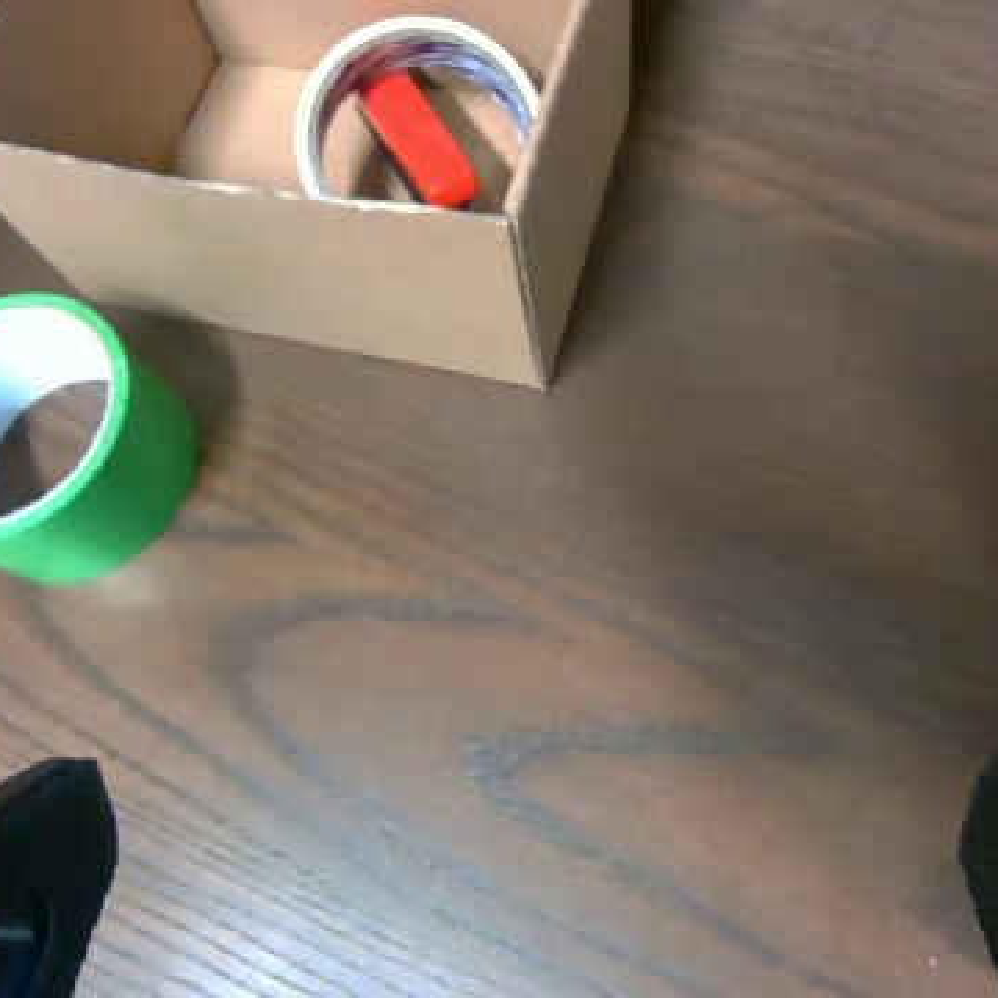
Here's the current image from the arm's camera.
Which side of the green roll at 26,345, left or right in the image, would need padding to protect it from a sideways knock against the pale tape roll at 383,54? Answer in JSON.
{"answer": "right"}
Looking from the camera, on which side of the green roll at 26,345 would you fail to find the pale tape roll at 383,54, right or left? Answer in JSON.
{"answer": "left"}
